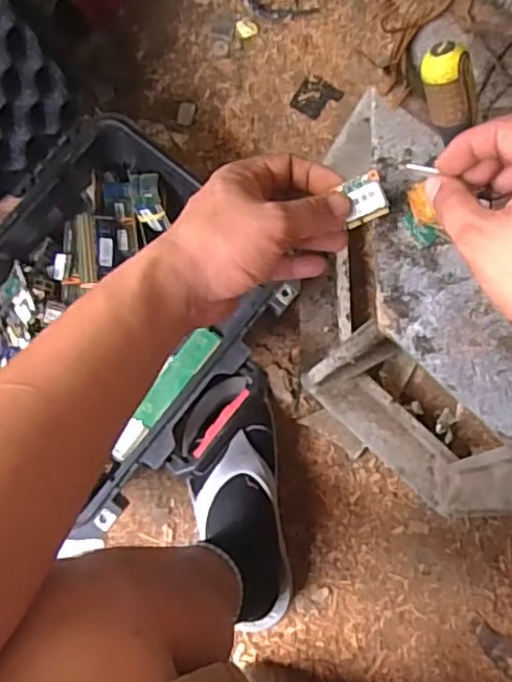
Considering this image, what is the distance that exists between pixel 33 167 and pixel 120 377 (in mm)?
442

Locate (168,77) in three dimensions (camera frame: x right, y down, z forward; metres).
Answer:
(-0.107, -0.323, 0.801)

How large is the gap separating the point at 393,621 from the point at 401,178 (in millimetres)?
529

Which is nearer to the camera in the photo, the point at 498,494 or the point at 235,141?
the point at 498,494

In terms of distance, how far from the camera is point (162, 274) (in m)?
0.32

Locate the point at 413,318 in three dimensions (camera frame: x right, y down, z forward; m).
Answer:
(0.096, -0.014, 0.389)

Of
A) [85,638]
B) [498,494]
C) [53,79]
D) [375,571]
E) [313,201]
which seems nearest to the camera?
[85,638]

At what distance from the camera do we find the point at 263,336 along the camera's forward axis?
2.507 ft

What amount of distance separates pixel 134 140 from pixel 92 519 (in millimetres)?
400

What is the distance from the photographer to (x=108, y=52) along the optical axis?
80.4 centimetres

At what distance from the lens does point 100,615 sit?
27.4 cm

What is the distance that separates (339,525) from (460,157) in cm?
51.1

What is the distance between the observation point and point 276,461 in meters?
0.73

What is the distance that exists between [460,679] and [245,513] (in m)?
0.31

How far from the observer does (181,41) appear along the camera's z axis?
80.1cm

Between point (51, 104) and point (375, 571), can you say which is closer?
point (51, 104)

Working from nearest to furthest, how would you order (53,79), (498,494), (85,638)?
(85,638) < (498,494) < (53,79)

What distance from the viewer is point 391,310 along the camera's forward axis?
1.279ft

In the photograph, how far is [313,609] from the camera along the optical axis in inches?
28.75

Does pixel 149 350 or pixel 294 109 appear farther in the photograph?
pixel 294 109

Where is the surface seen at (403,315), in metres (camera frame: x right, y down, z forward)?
(0.090, -0.015, 0.389)

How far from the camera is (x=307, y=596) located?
73.3cm

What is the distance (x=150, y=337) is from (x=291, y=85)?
56.6 centimetres
